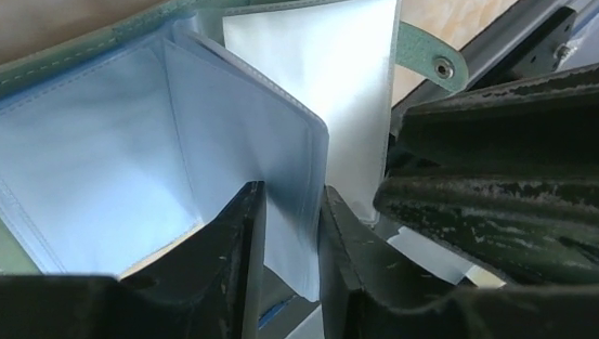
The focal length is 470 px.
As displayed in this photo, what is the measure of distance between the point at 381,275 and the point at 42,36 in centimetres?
10.0

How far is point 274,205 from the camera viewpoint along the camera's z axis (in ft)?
0.463

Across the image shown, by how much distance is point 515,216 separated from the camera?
7.3 centimetres

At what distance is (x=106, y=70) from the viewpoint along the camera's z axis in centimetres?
12.7

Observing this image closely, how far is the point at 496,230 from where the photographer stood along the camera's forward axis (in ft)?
0.258

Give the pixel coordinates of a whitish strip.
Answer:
(429, 252)

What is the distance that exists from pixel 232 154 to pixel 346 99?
0.049m

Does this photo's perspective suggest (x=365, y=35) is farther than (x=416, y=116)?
Yes

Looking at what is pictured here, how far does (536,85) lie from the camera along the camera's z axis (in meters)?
0.083

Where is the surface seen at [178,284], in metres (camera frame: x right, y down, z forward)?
(-0.019, 0.018, 0.074)

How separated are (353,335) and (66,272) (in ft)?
0.383

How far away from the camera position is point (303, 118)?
0.371 feet

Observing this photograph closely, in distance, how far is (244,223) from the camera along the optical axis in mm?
110

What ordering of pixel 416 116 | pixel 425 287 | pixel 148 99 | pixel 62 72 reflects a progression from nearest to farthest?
1. pixel 425 287
2. pixel 416 116
3. pixel 62 72
4. pixel 148 99

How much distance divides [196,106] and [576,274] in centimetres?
10.6

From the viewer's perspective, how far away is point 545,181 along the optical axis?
2.83 inches

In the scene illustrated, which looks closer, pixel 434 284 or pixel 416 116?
pixel 434 284

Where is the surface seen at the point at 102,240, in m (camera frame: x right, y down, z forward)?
(-0.069, 0.025, 0.164)
